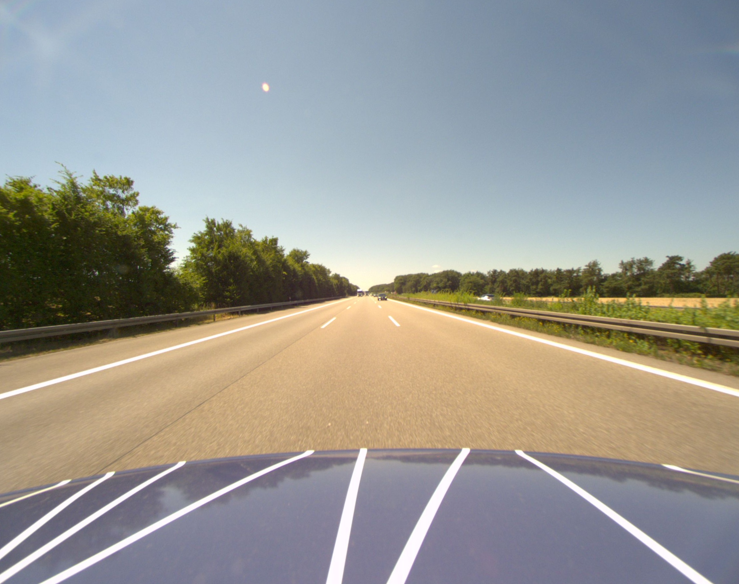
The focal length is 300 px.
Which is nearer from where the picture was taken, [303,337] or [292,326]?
[303,337]

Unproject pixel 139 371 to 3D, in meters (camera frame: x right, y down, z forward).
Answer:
(-5.29, 1.84, 6.84)

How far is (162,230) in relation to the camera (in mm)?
18585

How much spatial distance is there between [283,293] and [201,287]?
69.6ft

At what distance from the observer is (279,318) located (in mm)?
20875

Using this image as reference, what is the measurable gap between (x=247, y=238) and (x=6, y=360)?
26.4 meters

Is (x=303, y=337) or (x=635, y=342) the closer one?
(x=635, y=342)

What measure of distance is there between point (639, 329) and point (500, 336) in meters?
3.99

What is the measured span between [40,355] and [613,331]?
56.7ft

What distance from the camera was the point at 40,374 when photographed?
685 centimetres

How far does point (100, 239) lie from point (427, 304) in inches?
1108

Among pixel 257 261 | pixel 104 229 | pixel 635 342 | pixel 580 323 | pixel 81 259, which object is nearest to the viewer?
pixel 635 342

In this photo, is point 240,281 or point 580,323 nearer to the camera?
point 580,323

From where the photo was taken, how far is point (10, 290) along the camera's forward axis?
32.8ft

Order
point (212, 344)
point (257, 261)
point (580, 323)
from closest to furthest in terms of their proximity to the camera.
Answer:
point (580, 323) → point (212, 344) → point (257, 261)

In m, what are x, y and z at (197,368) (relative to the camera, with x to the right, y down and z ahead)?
(-3.98, 1.79, 6.91)

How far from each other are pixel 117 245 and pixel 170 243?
3541 millimetres

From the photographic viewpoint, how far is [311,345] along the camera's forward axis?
32.1 feet

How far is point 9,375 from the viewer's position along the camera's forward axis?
6806 millimetres

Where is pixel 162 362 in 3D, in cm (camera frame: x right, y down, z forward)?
(-548, 186, 786)

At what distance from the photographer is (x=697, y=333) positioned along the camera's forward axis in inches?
241

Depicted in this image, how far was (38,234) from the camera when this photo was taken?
36.1ft

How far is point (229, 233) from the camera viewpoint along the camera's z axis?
1131 inches
